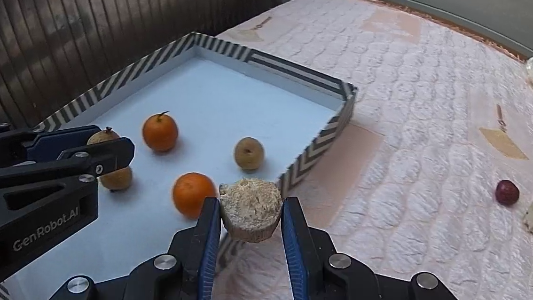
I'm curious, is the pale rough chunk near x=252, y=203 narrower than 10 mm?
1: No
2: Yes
1
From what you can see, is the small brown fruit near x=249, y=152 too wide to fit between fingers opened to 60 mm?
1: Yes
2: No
2
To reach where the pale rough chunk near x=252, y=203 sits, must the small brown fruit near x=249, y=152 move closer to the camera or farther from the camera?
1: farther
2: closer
2
